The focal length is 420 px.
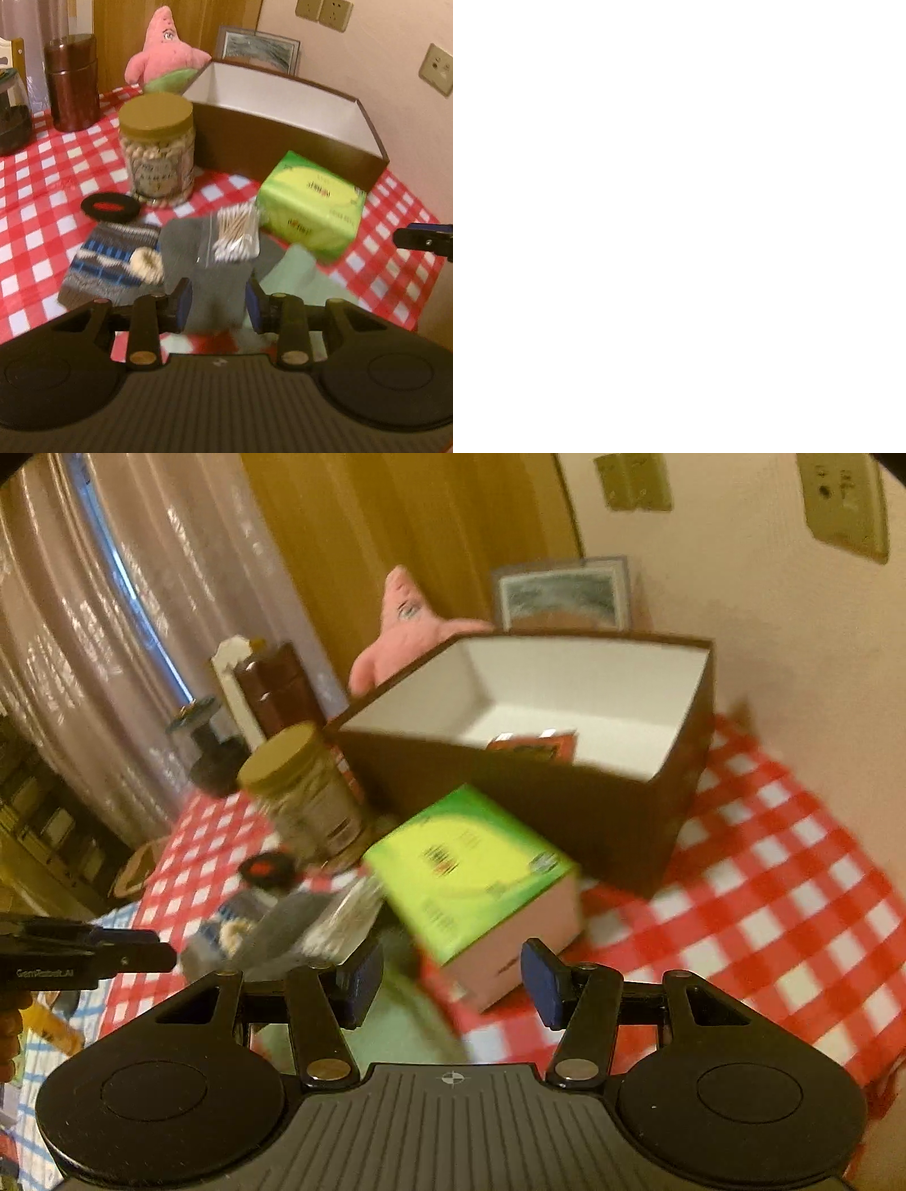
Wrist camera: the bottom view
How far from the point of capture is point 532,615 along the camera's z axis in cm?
57.1

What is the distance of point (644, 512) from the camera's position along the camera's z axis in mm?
379

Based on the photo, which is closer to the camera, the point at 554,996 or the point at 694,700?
the point at 554,996

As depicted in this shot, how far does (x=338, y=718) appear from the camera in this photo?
432mm

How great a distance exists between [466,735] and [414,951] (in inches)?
12.90

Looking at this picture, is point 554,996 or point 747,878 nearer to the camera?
point 554,996

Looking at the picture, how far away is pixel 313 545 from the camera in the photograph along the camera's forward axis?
0.550 meters

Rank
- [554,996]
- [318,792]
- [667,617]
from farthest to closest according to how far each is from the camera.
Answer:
[667,617] → [318,792] → [554,996]

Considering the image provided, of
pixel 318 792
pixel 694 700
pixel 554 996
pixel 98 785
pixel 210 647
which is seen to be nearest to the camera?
pixel 554 996

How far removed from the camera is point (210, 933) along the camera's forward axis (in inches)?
15.49

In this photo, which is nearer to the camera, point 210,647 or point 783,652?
point 783,652

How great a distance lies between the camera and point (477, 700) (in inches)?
23.04

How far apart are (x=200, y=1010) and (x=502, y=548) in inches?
30.32

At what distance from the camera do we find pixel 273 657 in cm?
54.8

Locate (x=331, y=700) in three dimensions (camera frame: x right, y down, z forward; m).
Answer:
(-0.233, -0.281, 0.769)

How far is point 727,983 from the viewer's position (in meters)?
0.229

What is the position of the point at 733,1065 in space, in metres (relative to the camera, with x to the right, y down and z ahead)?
(0.046, 0.035, 0.050)

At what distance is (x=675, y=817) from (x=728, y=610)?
0.272 metres

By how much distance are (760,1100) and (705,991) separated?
0.035 m

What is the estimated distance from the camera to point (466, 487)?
51.4cm

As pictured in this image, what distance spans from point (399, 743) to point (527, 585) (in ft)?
1.301

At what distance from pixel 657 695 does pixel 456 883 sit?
0.329 metres

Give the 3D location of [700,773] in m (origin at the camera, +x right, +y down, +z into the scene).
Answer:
(0.246, -0.071, 0.363)
